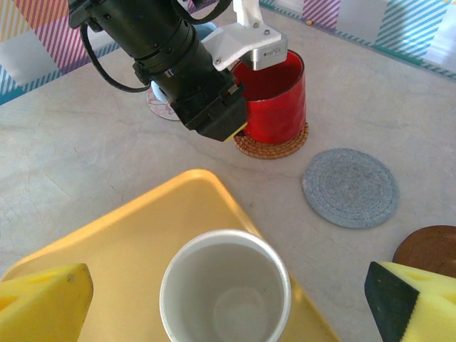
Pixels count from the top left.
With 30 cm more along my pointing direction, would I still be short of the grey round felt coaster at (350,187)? no
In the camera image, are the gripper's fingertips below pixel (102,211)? Yes.
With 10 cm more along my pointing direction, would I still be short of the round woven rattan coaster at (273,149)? yes
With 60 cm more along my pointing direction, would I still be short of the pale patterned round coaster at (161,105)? no
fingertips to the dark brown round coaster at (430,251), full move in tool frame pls Measured from the fingertips in the end effector's frame, the dark brown round coaster at (430,251) lies 19.3 cm right, 11.0 cm down and 13.5 cm forward.
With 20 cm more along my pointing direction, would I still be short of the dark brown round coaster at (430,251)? no
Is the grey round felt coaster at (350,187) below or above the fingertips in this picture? The grey round felt coaster at (350,187) appears above the fingertips in the picture.
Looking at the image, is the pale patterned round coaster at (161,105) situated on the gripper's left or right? With respect to the fingers, the pale patterned round coaster at (161,105) is located on the left.
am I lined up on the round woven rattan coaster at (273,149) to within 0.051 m no
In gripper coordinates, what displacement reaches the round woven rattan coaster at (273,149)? Using the gripper's own axes, the move from the fingertips to the round woven rattan coaster at (273,149) is 6.2 cm right, 6.4 cm down and 27.7 cm forward.
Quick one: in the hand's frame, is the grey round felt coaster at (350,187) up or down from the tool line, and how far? The up/down move of the end effector in its own frame that lines it up with the grey round felt coaster at (350,187) is 8.4 cm down.
